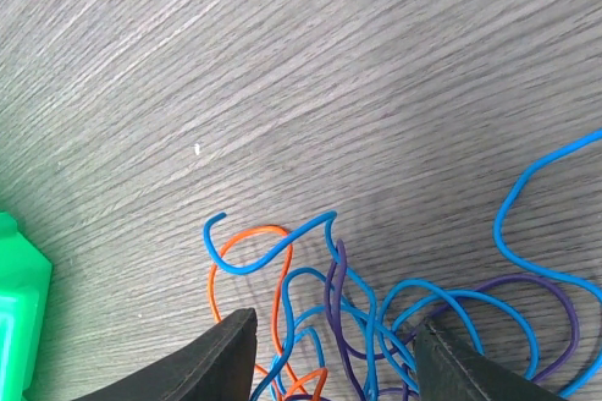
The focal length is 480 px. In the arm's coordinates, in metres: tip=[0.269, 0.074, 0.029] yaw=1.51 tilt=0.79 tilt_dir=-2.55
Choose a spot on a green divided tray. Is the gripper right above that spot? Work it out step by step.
Green divided tray: pixel (0, 274)
Where the gripper would land: (349, 315)
Error right in the image ≈ -0.178 m
Error up in the image ≈ -0.008 m (as if seen from straight overhead; perspective puts the point's pixel above the landing spot)
Image right, in the arm's axes = (cos(yaw), sin(yaw)) = (cos(1.51), sin(1.51)) = (0.061, 0.998)
Image up, in the arm's axes = (-sin(yaw), cos(yaw)) = (-0.998, 0.061)
Move = error right · image right + error up · image up = -0.178 · (0.061, 0.998) + (-0.008) · (-0.998, 0.061) = (-0.003, -0.178) m
New position = tip + move = (0.269, 0.074) + (-0.003, -0.178) = (0.266, -0.104) m
Length of the move = √((-0.003)² + (-0.178)²) = 0.178 m
Lined up (within 0.02 m)? 0.178 ≥ 0.02, so no
